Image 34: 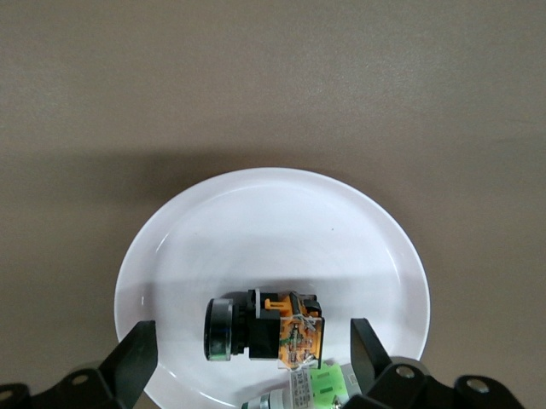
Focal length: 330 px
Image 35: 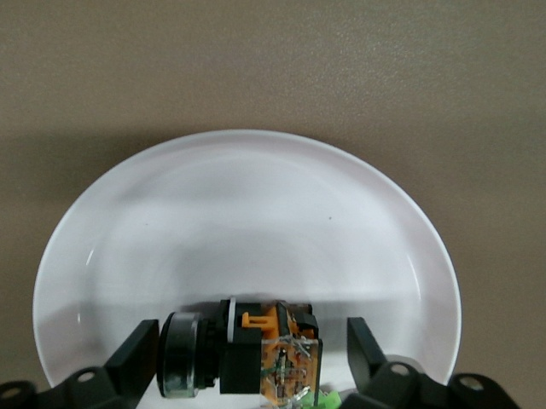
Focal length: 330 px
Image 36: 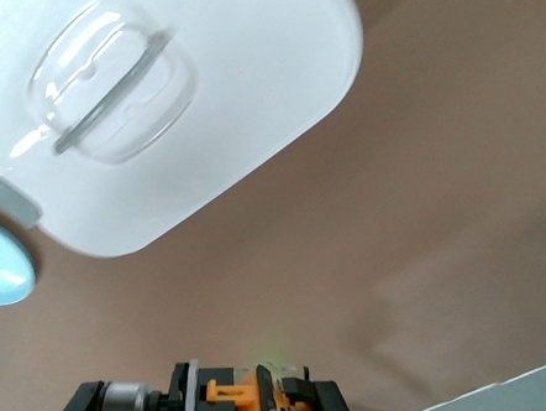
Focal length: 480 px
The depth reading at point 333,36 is 0.318 metres.
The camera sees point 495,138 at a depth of 0.533 metres.
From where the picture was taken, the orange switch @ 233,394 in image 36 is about 0.136 metres away.
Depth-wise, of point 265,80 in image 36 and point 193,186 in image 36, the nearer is point 265,80 in image 36.
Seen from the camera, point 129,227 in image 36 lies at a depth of 0.428 metres.
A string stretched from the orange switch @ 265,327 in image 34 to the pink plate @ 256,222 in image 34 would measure 0.059 metres.
